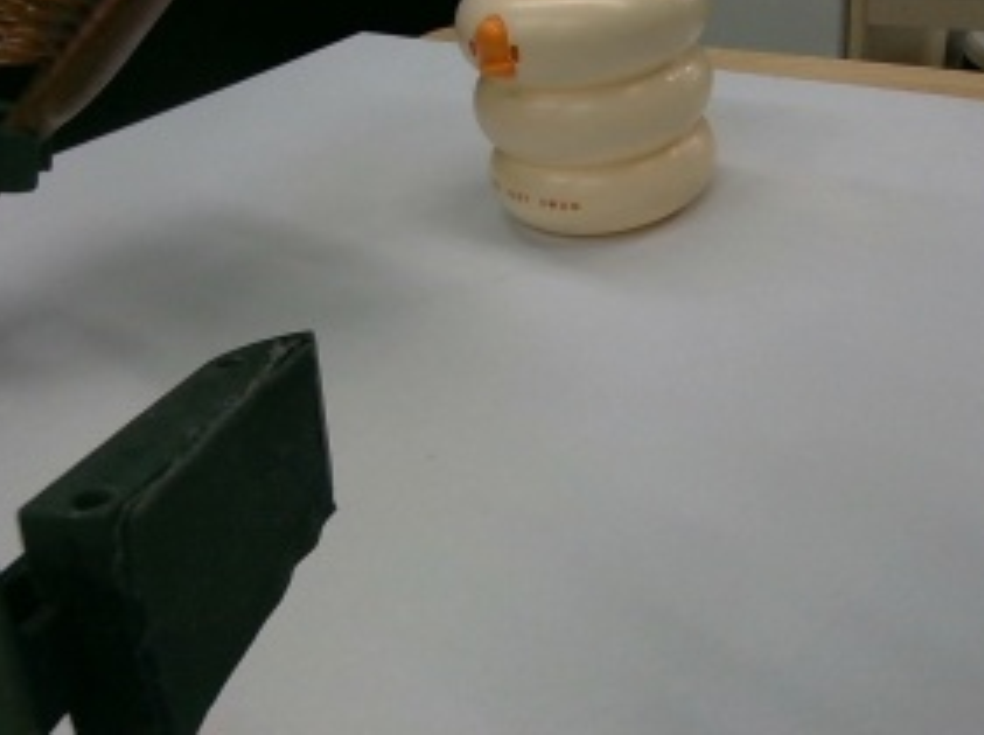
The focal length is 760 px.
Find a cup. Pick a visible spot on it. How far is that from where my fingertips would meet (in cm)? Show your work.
Where the fingertips would meet: pixel (660, 358), depth ≈ 11.2 cm
Cup: pixel (579, 26), depth ≈ 27.0 cm
Forward = object depth - fingertip depth = 27.0 - 11.2 = 15.8 cm
Right of the fingertips ≈ -1.6 cm
Down from the fingertips ≈ -10.9 cm
Straight-line distance = √(forward² + right² + down²) = √(15.8² + (-1.6)² + (-10.9)²) = 19.3 cm
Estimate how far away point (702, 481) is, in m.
0.211
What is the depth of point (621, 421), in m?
0.234
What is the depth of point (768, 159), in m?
0.367
